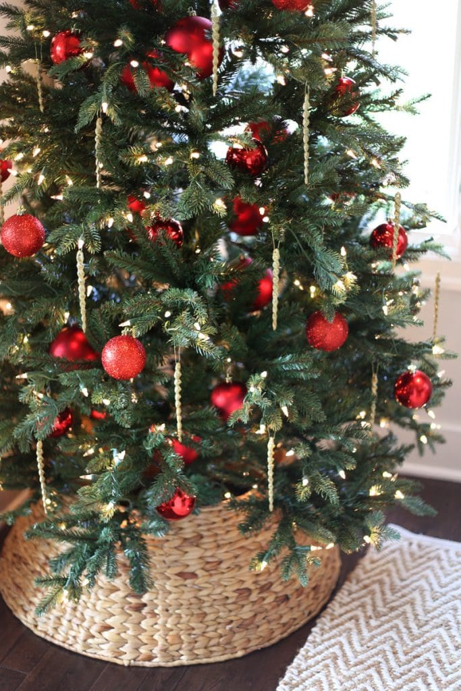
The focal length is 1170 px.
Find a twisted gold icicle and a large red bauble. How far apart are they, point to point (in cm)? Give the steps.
Twisted gold icicle: at (306, 135), depth ~ 190.5 cm
Large red bauble: at (194, 43), depth ~ 186.6 cm
Difference across the image ~ 22.9 cm
Depth difference = 190.5 - 186.6 = 3.9 cm
Straight-line distance = sqrt(difference across the image**2 + depth difference**2) = sqrt(22.9**2 + 3.9**2) = 23.2 cm
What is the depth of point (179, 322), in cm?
188.6
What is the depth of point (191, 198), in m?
1.831
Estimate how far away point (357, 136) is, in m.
1.934
